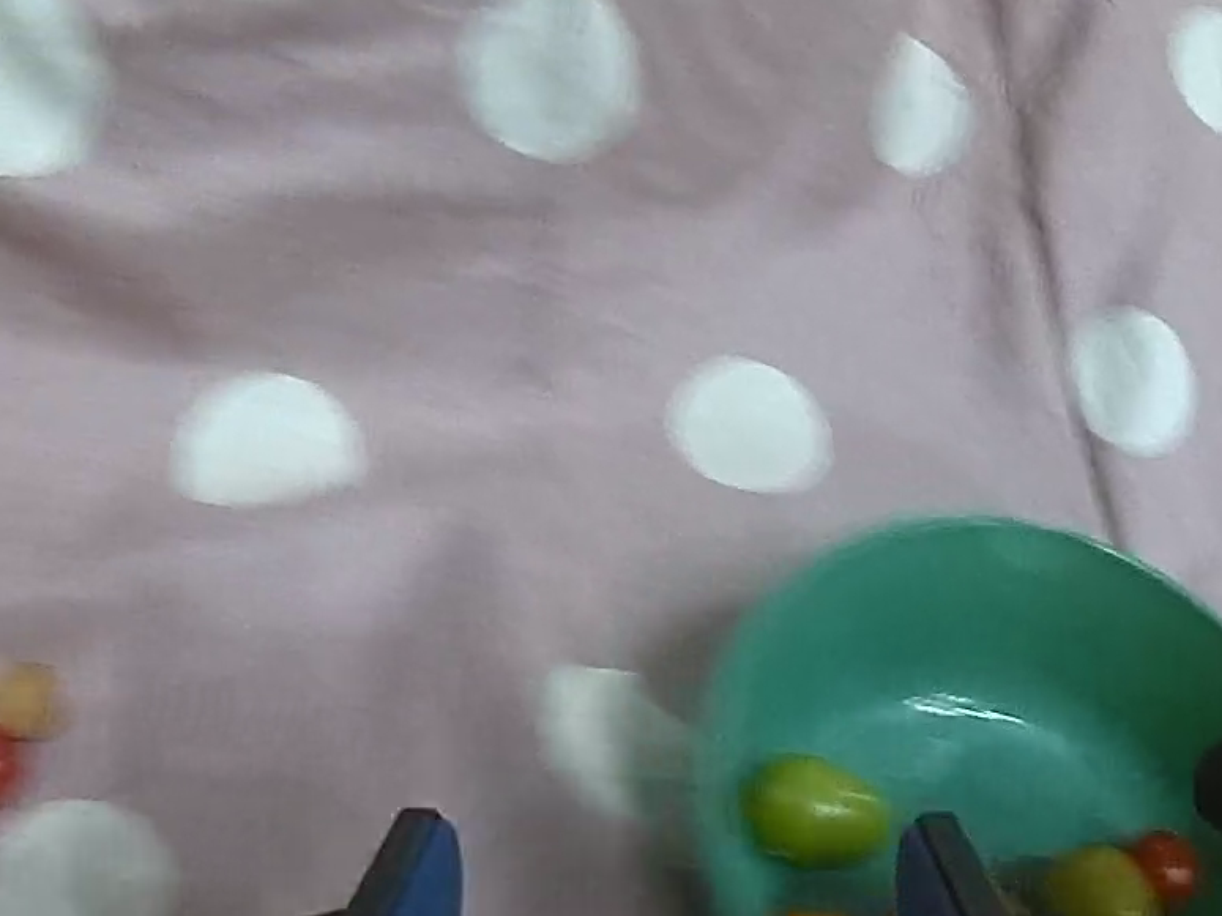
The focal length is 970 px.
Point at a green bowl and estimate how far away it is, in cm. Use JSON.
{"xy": [1016, 678], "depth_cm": 32.4}
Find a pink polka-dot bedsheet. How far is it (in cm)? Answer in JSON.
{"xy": [333, 145], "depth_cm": 29.9}
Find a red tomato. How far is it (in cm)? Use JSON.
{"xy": [1164, 856], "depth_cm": 28.5}
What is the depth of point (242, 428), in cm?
33.4
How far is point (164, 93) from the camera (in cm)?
25.8
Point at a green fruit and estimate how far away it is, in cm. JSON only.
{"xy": [814, 814], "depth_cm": 27.1}
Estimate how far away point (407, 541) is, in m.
0.316
